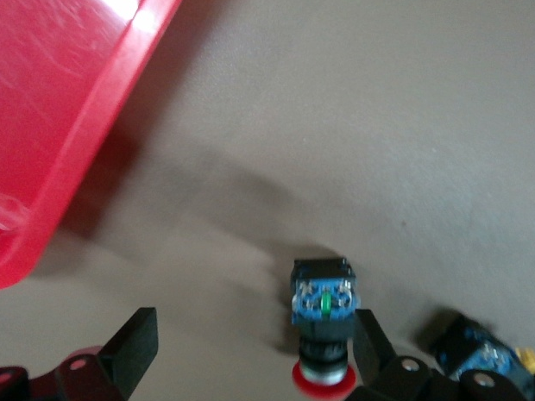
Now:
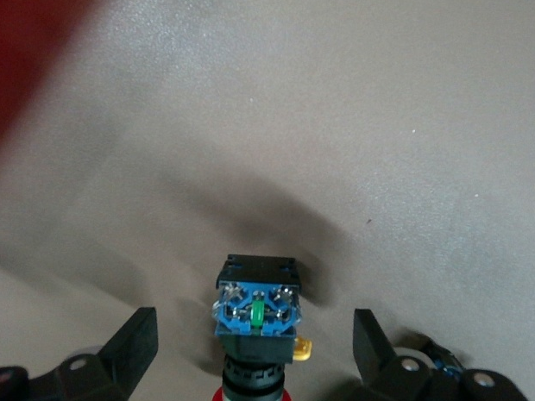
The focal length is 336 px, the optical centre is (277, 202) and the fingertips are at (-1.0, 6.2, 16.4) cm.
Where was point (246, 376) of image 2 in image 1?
[320, 351]
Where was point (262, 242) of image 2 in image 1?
[320, 247]
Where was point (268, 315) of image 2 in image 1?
[334, 305]
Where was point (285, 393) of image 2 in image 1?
[348, 363]
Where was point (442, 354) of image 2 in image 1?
[472, 325]
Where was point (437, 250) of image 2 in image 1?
[461, 242]
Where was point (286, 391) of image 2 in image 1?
[348, 362]
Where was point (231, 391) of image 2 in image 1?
[309, 363]
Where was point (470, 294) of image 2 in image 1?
[491, 274]
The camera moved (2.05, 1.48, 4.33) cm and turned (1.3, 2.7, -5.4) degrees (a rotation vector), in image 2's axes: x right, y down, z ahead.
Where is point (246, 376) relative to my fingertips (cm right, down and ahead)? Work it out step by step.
Match in image 1: (320, 351)
Lens distortion: small
Without the rotation = (320, 351) rotated by (-1.3, -2.7, 5.4) degrees = (290, 362)
Shift in x = 290 − 246 = 44 px
Pixels from centre = 290 − 277 = 13 px
Depth = (focal length × move right − pixels from centre × move ahead) / shift = (336 × 2.05 − 13 × 4.33) / 44 = (688.8 − 56.29) / 44 = 632.51 / 44 = 14.4 cm
Right of the camera = (x − centre x) × depth / focal length = (246 − 277) × 14.4 / 336 = -1.3 cm
Down from the camera = (y − centre y) × depth / focal length = (376 − 202) × 14.4 / 336 = 7.5 cm
Offset = (right, down, depth) − fingertips = (-1.3, 7.5, 14.4) − (-1.0, 6.2, 16.4) = (-0.3, 1.3, -2.0) cm
Between the fingers? maybe
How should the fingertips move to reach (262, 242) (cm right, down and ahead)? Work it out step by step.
Match in image 1: (320, 247)
Lens distortion: small
Without the rotation = (320, 247) rotated by (-1.3, -2.7, 5.4) degrees = (299, 258)
Shift in x = 299 − 262 = 37 px
Pixels from centre = 299 − 277 = 22 px
Depth = (focal length × move right − pixels from centre × move ahead) / shift = (336 × 2.05 − 22 × 4.33) / 37 = (688.8 − 95.26) / 37 = 593.54 / 37 = 16.0 cm
Right of the camera = (x − centre x) × depth / focal length = (262 − 277) × 16.0 / 336 = -0.7 cm
Down from the camera = (y − centre y) × depth / focal length = (242 − 202) × 16.0 / 336 = 1.9 cm
Offset = (right, down, depth) − fingertips = (-0.7, 1.9, 16.0) − (-1.0, 6.2, 16.4) = (0.3, -4.3, -0.4) cm
Between the fingers? no
